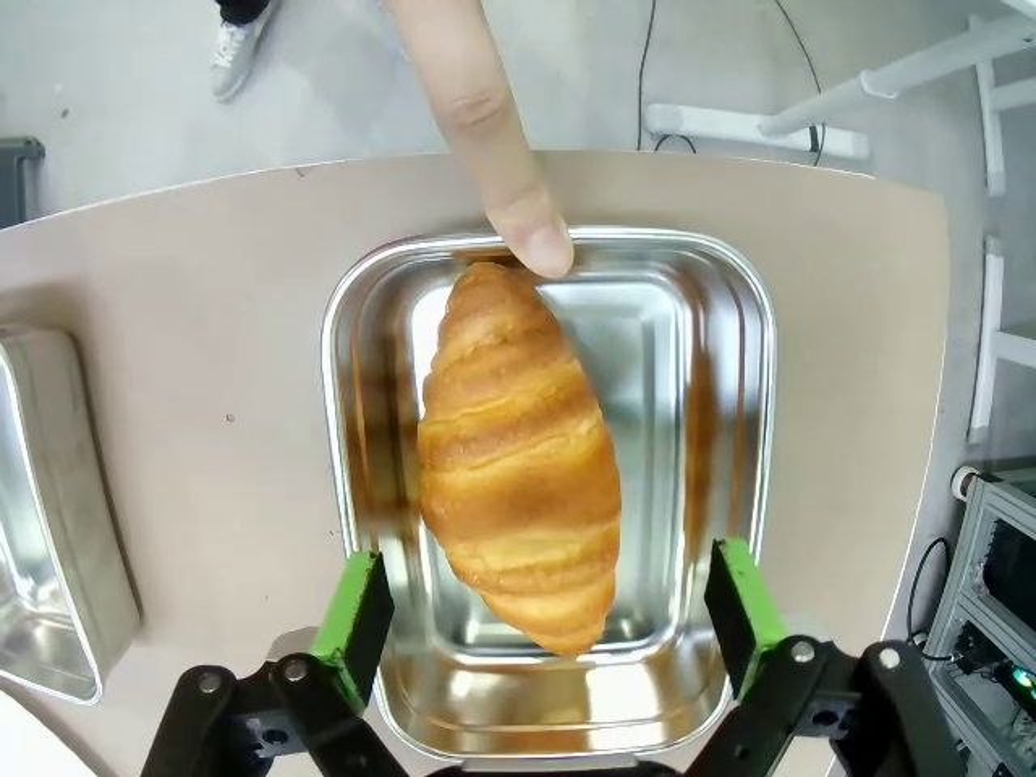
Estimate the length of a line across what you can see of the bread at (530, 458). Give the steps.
Actual size ≈ 6.3 cm
Endpoints: (418, 458), (615, 458)
Size in the image = 615 - 418 = 197 px
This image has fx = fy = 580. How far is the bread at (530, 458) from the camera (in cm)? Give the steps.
Distance from the camera = focal length × actual size / size in the image = 580 × 6.3 / 197 = 18.5 cm
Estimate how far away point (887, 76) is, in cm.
53.9
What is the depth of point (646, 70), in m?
0.97
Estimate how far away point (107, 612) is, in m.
0.21
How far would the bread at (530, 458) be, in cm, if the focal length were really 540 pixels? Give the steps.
Distance from the camera = focal length × actual size / size in the image = 540 × 6.3 / 197 = 17.3 cm
